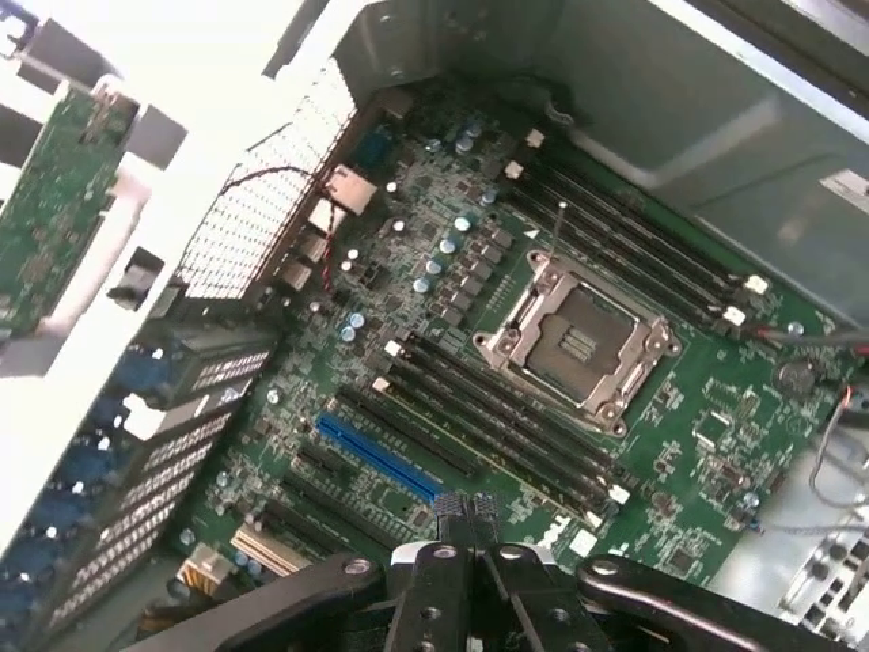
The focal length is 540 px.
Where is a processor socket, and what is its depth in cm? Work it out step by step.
Position in the image: (580, 345)
Opposite edges: (518, 303), (642, 385)
Apparent size = sqrt((642 - 518)^2 + (385 - 303)^2) = 149 px
True size: about 8.3 cm
Depth = focal length * true size / apparent size = 540 * 8.3 / 149 = 30.1 cm
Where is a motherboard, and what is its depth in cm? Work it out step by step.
Position in the image: (513, 329)
Opposite edges: (275, 282), (724, 558)
Apparent size = sqrt((724 - 275)^2 + (558 - 282)^2) = 527 px
True size: about 30.4 cm
Depth = focal length * true size / apparent size = 540 * 30.4 / 527 = 31.1 cm
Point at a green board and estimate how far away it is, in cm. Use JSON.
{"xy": [49, 218], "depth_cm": 27.1}
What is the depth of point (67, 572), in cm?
20.8
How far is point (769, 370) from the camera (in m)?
0.304
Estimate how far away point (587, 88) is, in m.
0.247
